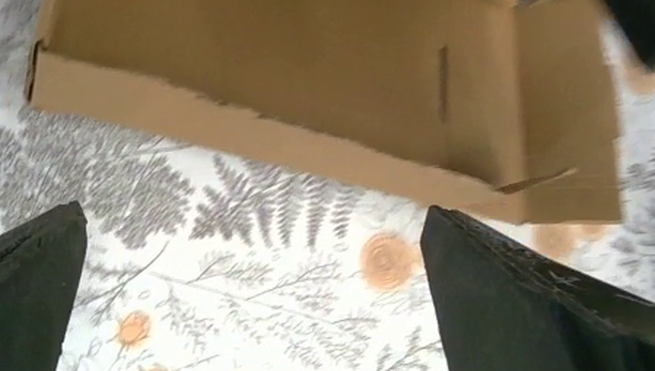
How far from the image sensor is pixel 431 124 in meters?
0.448

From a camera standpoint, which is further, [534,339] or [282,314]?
[282,314]

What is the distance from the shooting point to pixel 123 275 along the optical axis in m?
0.367

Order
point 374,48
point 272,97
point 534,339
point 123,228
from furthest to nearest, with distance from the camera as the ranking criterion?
point 374,48
point 272,97
point 123,228
point 534,339

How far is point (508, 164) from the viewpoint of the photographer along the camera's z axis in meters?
0.473

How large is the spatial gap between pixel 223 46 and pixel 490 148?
8.24 inches

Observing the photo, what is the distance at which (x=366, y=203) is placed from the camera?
0.439m

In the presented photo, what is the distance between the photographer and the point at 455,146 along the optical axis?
45.5 cm

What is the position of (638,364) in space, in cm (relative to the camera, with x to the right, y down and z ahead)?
(3.2, 1.9, 7.0)

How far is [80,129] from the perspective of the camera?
359 millimetres

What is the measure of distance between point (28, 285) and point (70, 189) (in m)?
0.264

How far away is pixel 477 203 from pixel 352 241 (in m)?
0.088

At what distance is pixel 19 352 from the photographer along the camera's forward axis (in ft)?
0.352

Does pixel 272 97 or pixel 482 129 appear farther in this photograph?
pixel 482 129

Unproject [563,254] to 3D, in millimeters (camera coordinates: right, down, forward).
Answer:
(180, 52, 509)

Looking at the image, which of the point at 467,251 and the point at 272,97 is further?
the point at 272,97

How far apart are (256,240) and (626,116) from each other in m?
0.337

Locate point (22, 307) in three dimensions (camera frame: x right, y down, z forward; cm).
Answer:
(-5.5, 2.2, 10.9)

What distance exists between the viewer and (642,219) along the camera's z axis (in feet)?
1.789

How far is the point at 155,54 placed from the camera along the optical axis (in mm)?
364

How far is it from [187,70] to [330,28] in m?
0.105

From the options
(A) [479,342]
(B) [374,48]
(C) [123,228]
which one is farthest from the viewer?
(B) [374,48]

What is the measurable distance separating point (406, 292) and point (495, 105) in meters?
0.152
